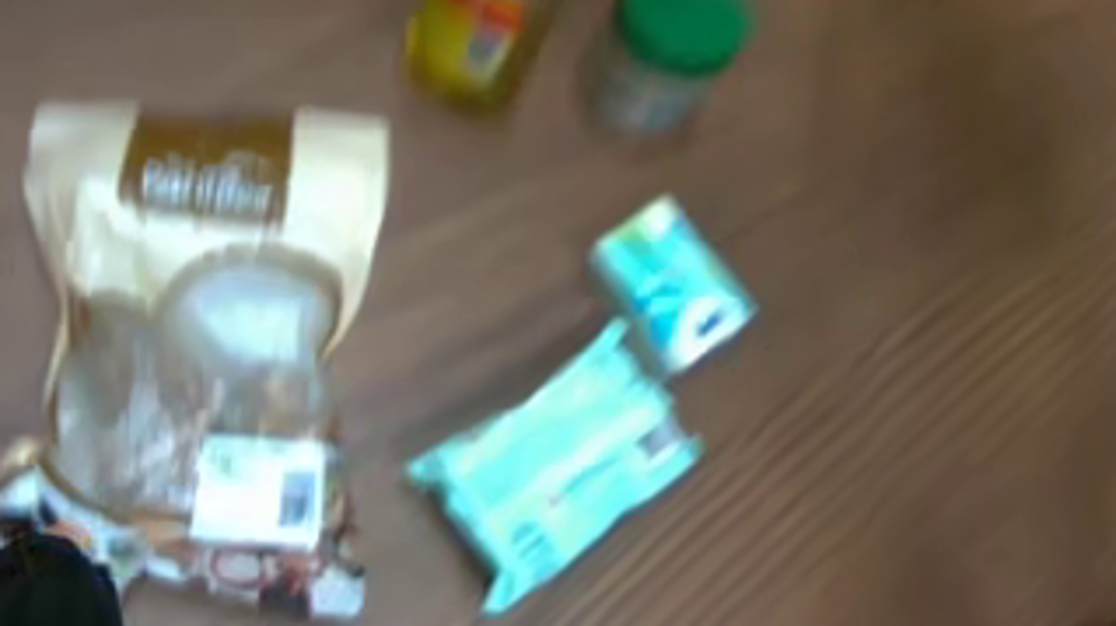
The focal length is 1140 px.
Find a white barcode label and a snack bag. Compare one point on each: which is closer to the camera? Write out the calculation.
White barcode label: at (257, 501), depth ≈ 44.7 cm
Snack bag: at (204, 215), depth ≈ 49.4 cm
Compare the depths: 44.7 < 49.4
Closer: white barcode label
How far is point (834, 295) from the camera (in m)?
0.625
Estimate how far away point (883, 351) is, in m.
0.621
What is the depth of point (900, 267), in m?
0.647
